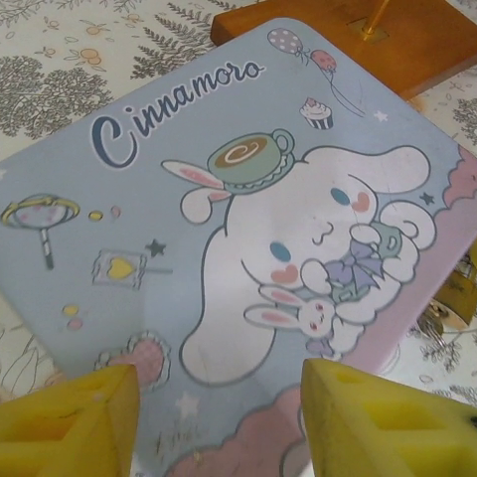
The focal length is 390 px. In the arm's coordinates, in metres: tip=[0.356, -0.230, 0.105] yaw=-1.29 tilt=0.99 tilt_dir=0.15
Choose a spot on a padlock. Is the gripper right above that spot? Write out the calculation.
Padlock: pixel (458, 294)
Spot straight below the gripper: (212, 389)
Gap right in the image ≈ 0.140 m
Gap up in the image ≈ 0.056 m
Image right, in the arm's axes = (cos(yaw), sin(yaw)) = (cos(-1.29), sin(-1.29)) = (0.277, -0.961)
Image up, in the arm's axes = (-sin(yaw), cos(yaw)) = (0.961, 0.277)
Move = gap right × image right + gap up × image up = 0.140 × (0.277, -0.961) + 0.056 × (0.961, 0.277) = (0.093, -0.119) m
Target = tip + move = (0.356, -0.230) + (0.093, -0.119) = (0.449, -0.349) m
Distance to move = √(0.093² + (-0.119)²) = 0.151 m
Lined up (within 0.02 m)? 0.151 ≥ 0.02, so no
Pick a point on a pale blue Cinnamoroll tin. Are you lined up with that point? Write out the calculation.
Pale blue Cinnamoroll tin: pixel (220, 229)
Spot straight below the gripper: (212, 389)
Gap right in the image ≈ 0.002 m
Gap up in the image ≈ 0.048 m
Image right, in the arm's axes = (cos(yaw), sin(yaw)) = (cos(-1.29), sin(-1.29)) = (0.277, -0.961)
Image up, in the arm's axes = (-sin(yaw), cos(yaw)) = (0.961, 0.277)
Move = gap right × image right + gap up × image up = 0.002 × (0.277, -0.961) + 0.048 × (0.961, 0.277) = (0.047, 0.011) m
Target = tip + move = (0.356, -0.230) + (0.047, 0.011) = (0.403, -0.219) m
Distance to move = √(0.047² + 0.011²) = 0.048 m
Lined up (within 0.02 m)? 0.048 ≥ 0.02, so no
